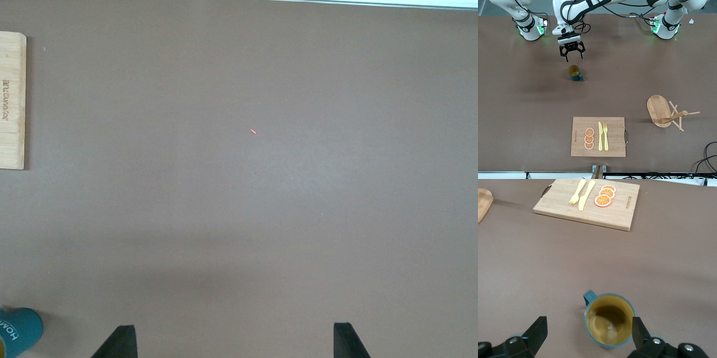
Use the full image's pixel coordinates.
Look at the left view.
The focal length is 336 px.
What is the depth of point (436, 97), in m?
0.61
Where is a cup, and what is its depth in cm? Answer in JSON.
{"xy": [1, 339], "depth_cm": 52.0}
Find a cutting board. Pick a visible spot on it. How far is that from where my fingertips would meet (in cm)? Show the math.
Where the fingertips would meet: pixel (235, 329), depth ≈ 16.4 cm
Cutting board: pixel (1, 98), depth ≈ 57.9 cm
Forward = object depth - fingertip depth = 57.9 - 16.4 = 41.5 cm
Right of the fingertips ≈ -43.8 cm
Down from the fingertips ≈ -25.2 cm
Distance = √(forward² + right² + down²) = √(41.5² + (-43.8)² + (-25.2)²) = 65.4 cm
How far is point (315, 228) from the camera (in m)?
0.61
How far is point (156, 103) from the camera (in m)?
0.60
